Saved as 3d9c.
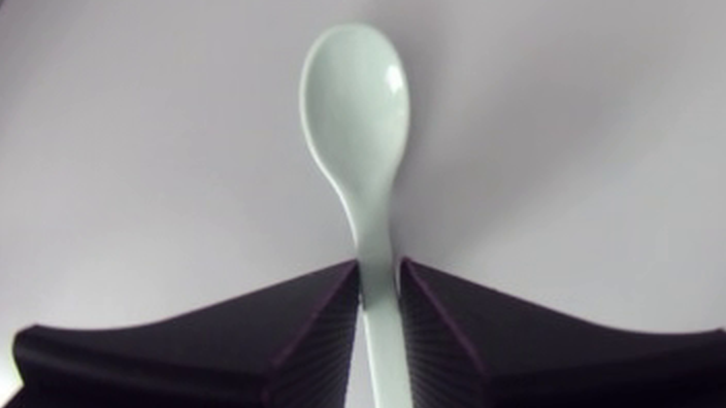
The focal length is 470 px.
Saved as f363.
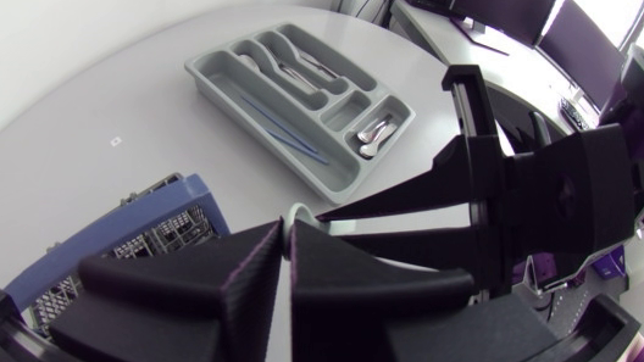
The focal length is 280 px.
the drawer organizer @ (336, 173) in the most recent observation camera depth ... 43.3 cm
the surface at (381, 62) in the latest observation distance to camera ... 65.5 cm
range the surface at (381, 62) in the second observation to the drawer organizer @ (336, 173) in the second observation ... 38.8 cm
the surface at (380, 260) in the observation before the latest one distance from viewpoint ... 11.6 cm
